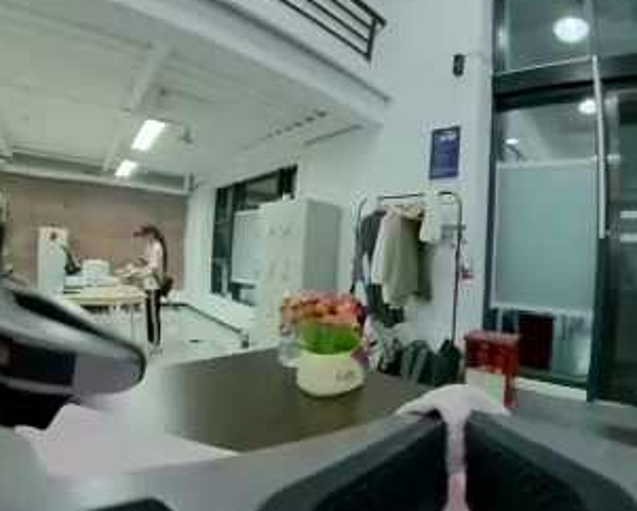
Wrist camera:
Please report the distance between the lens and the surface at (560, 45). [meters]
1.89
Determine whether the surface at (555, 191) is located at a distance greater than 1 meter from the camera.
Yes
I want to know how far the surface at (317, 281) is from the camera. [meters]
3.30
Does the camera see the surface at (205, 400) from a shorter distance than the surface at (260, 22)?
Yes
